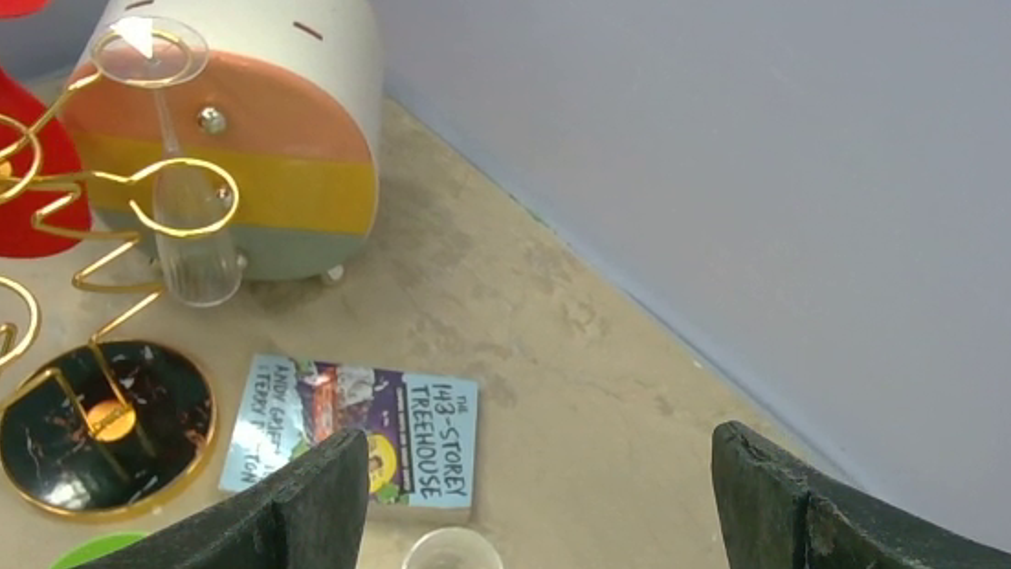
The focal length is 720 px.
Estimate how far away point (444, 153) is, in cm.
83.9
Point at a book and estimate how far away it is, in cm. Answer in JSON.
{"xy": [415, 417], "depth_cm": 62.8}
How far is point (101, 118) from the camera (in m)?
0.50
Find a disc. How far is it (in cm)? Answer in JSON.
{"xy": [138, 446], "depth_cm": 56.0}
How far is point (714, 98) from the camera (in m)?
0.61
